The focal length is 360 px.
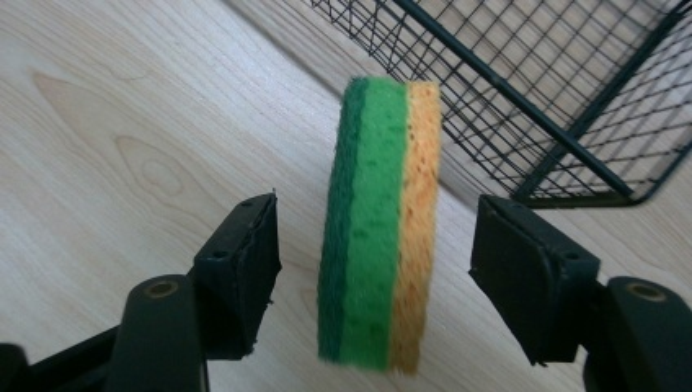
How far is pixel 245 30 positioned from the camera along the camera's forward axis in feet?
0.621

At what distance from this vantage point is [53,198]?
18.3cm

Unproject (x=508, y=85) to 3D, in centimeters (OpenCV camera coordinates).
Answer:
(4.9, -3.3, 10.7)

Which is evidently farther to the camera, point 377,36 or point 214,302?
point 377,36

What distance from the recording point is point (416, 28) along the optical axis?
0.189m

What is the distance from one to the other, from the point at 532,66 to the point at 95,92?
0.234 m

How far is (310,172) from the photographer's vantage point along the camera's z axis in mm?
186

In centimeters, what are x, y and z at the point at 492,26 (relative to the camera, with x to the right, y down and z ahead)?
(7.9, -9.1, 19.0)

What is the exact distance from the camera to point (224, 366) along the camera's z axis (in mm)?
182

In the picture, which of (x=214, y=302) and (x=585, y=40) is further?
(x=585, y=40)

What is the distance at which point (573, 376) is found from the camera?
184 millimetres

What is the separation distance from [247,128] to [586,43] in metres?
0.188

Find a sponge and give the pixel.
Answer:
[379,229]

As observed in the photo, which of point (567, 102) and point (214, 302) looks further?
point (567, 102)

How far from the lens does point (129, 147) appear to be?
185 mm

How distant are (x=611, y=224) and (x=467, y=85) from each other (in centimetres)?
10.6

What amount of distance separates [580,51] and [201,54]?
0.203 m

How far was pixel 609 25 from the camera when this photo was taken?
19.0cm
